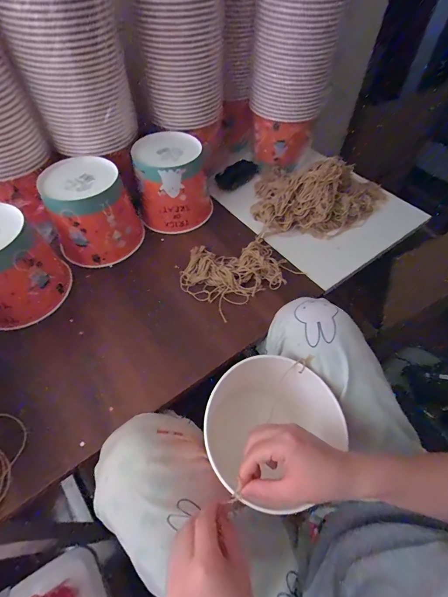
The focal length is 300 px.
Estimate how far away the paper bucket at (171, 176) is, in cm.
60.9
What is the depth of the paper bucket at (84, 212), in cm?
55.8
